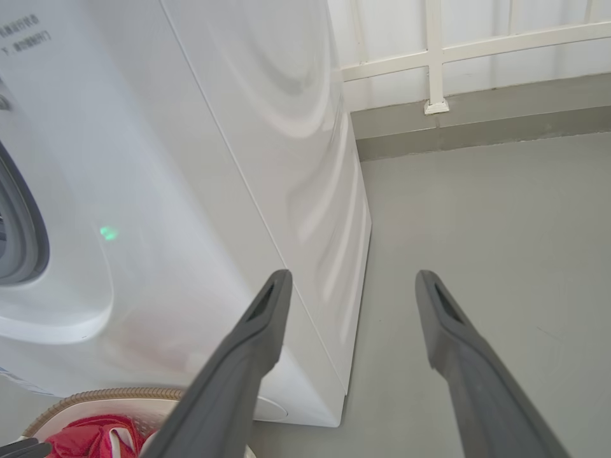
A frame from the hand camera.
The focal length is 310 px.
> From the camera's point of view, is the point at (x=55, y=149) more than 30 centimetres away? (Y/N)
N
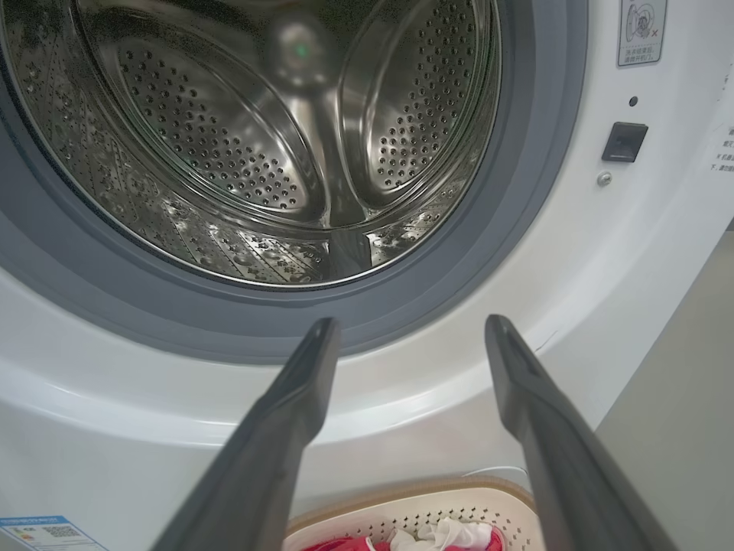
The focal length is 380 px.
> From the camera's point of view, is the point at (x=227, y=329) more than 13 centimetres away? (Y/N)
Y
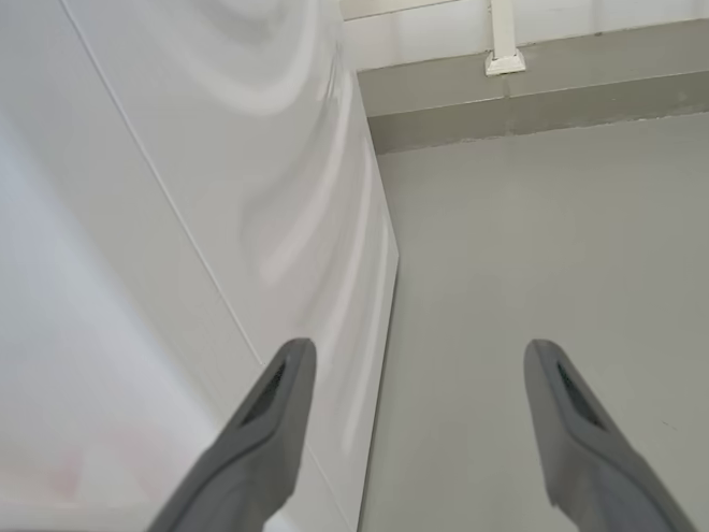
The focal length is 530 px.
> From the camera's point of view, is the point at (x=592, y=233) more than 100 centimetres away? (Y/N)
N
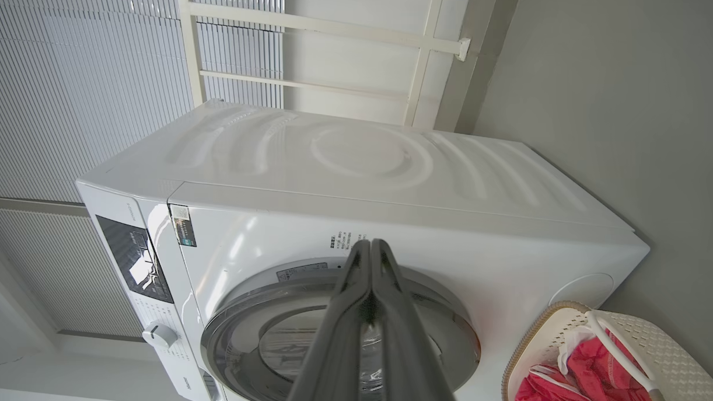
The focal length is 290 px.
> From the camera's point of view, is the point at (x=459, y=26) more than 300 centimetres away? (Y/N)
N
